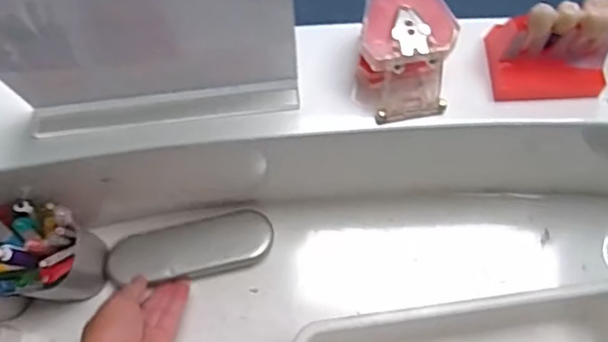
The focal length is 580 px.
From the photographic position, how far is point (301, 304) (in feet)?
2.03

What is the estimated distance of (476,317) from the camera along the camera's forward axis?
604 millimetres

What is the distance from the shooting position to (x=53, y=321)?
62.7 centimetres

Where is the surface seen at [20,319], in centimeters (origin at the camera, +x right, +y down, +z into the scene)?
(-28.4, 14.9, 62.0)

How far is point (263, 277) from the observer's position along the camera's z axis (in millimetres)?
628

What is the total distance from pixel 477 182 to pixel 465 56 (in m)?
0.22

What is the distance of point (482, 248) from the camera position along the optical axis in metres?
0.64

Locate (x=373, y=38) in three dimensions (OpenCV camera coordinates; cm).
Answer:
(5.2, -9.9, 42.2)

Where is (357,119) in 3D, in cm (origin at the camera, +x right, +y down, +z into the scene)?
(4.7, -4.4, 48.4)

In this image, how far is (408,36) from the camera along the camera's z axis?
0.42 meters

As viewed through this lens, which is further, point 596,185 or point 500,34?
point 596,185

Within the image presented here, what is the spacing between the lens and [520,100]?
0.47 m

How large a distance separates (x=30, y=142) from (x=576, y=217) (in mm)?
572

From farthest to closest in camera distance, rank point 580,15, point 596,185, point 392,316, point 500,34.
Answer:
point 596,185 > point 392,316 > point 500,34 > point 580,15

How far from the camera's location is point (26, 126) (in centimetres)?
47.3

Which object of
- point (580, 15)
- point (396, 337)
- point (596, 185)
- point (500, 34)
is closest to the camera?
point (580, 15)

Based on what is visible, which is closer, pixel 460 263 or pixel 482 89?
pixel 482 89

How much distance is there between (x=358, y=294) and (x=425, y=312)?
0.406 feet

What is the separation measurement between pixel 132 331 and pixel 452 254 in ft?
1.11

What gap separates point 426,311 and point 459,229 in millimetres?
161

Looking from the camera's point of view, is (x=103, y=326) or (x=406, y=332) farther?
(x=406, y=332)

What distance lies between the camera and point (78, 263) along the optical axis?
24.86 inches

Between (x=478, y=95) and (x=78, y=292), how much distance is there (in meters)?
0.45
